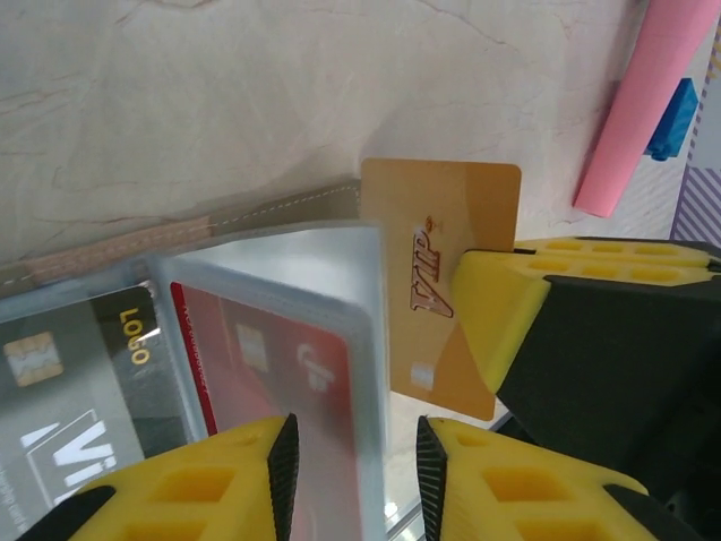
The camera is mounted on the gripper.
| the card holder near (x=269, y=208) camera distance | 13.7 centimeters |
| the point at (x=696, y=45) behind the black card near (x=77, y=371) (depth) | 14.0 centimeters |
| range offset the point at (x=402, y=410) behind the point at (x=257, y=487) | 15.3 centimeters |
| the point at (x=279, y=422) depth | 8.3 centimeters |
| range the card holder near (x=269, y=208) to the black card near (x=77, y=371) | 6.7 centimeters |
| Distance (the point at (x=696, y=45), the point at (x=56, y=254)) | 31.8 centimeters |
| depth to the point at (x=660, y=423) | 9.7 centimeters |
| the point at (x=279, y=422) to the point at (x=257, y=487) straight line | 2.2 centimeters |
